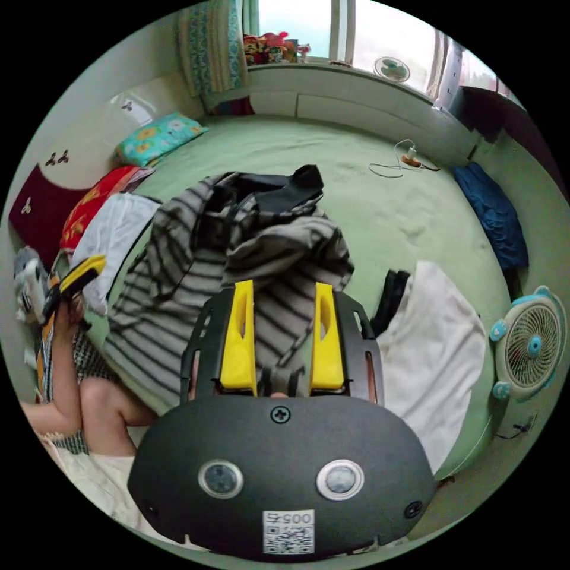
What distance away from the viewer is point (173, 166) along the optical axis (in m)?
0.477

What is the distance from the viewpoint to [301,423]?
1.67 inches

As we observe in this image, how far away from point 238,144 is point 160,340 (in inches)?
28.97

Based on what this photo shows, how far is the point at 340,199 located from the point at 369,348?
15.15 inches

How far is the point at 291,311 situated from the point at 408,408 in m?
0.194

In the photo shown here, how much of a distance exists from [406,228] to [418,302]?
263 mm

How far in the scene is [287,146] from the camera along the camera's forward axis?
1.639 ft

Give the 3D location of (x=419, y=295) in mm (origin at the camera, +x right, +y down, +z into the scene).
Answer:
(156, 8, 159)

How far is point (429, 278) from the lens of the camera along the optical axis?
0.163 metres

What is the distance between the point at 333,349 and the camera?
0.072 meters

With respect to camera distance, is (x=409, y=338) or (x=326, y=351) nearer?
(x=326, y=351)

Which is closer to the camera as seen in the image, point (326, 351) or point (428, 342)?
point (326, 351)

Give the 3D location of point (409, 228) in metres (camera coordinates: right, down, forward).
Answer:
(0.296, -0.146, 0.323)

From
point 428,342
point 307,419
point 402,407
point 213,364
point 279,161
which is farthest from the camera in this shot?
point 279,161

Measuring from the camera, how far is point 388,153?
531 millimetres

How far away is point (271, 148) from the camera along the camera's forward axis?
0.488m

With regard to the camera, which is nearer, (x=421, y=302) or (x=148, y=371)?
(x=421, y=302)

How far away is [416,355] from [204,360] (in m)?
0.201

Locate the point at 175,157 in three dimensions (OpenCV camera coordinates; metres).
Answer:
(-0.519, -0.606, 0.520)

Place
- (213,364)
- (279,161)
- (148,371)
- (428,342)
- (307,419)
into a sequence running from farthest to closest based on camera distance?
(279,161) > (148,371) > (428,342) > (213,364) > (307,419)

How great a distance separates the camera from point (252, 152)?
1.549 feet

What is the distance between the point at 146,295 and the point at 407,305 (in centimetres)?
44.0

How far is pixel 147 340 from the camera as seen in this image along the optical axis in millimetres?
236
